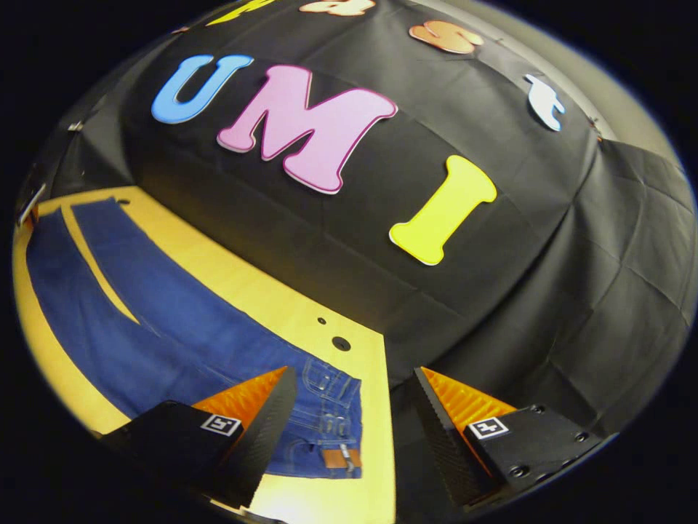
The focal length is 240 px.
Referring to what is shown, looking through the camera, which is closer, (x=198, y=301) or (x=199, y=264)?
(x=198, y=301)

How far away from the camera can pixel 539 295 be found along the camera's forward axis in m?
0.551

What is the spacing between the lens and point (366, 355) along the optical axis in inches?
22.80

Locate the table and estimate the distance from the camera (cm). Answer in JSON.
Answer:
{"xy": [280, 298], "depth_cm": 61.0}

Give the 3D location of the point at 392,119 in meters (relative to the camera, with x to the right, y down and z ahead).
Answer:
(0.102, -0.386, 0.454)

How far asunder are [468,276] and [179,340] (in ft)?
2.373

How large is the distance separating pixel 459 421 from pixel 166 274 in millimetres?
579

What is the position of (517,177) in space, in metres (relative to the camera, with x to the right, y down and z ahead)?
(0.478, -0.277, 0.497)

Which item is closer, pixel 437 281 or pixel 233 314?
pixel 233 314

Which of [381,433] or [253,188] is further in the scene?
[253,188]

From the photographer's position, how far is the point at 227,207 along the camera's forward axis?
569 mm

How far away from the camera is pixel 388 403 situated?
0.439m

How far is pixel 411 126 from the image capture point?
0.459m

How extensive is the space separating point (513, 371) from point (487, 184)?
2.039 feet

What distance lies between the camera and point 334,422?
1.043 ft

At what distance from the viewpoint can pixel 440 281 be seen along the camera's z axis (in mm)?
629

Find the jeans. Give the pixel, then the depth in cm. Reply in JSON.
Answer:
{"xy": [178, 327], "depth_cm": 31.7}

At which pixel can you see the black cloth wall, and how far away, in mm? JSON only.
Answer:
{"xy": [542, 291], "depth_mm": 551}

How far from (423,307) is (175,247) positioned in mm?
756

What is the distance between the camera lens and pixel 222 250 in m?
0.651
